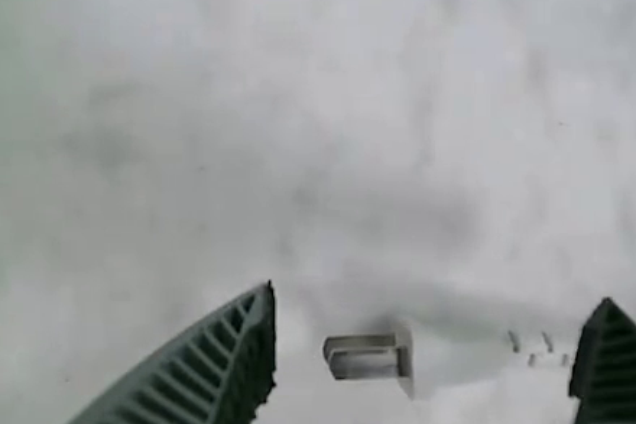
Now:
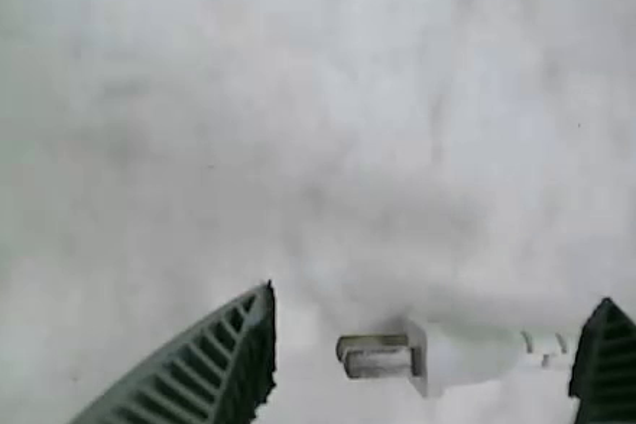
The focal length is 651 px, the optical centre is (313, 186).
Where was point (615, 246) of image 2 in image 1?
[603, 244]
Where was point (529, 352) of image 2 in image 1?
[516, 351]
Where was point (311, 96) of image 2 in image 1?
[299, 98]
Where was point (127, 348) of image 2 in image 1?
[120, 350]
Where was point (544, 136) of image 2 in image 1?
[530, 135]
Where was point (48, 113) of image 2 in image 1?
[40, 118]
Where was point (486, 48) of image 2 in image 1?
[471, 49]
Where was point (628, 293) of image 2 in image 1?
[620, 291]
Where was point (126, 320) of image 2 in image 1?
[118, 322]
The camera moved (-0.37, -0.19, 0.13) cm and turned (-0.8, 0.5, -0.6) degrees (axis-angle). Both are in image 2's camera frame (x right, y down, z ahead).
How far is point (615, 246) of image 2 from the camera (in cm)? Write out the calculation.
Same point in image 1: (603, 244)
Lens distortion: small
Corrected for the turn = (603, 244) rotated by (0.8, -0.5, 0.6) degrees = (595, 238)
Parallax in x = 595 - 615 = -20 px
Pixels from centre = 595 - 313 = 282 px
Depth = (focal length · move right - pixels from centre · move ahead) / parallax = (651 · (-0.37) - 282 · 0.13) / (-20) = (-240.87 - 36.66) / (-20) = -277.53 / (-20) = 13.9 cm
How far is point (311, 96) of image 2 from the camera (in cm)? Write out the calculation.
Same point in image 1: (299, 98)
Lens distortion: small
Corrected for the turn = (299, 98) rotated by (0.8, -0.5, 0.6) degrees = (294, 89)
Parallax in x = 294 - 311 = -17 px
Pixels from centre = 294 - 313 = -19 px
Depth = (focal length · move right - pixels from centre · move ahead) / parallax = (651 · (-0.37) - (-19) · 0.13) / (-17) = (-240.87 - (-2.47)) / (-17) = -238.4 / (-17) = 14.0 cm
